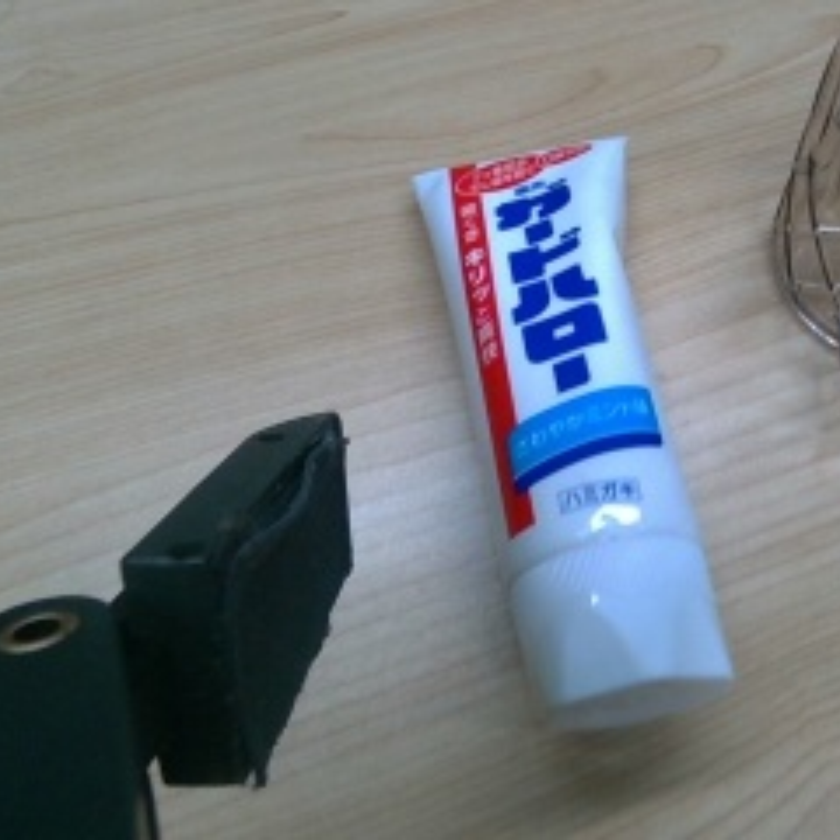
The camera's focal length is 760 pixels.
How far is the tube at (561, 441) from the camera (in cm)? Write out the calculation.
True span ≈ 3.5 cm
Edge pixels: (489, 456), (660, 421)
Apparent span = sqrt((660 - 489)^2 + (456 - 421)^2) = 175 px
Depth = focal length * true span / apparent span = 760 * 3.5 / 175 = 15.2 cm
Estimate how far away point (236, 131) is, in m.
0.24
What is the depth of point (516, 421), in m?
0.15
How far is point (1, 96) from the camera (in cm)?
24.4
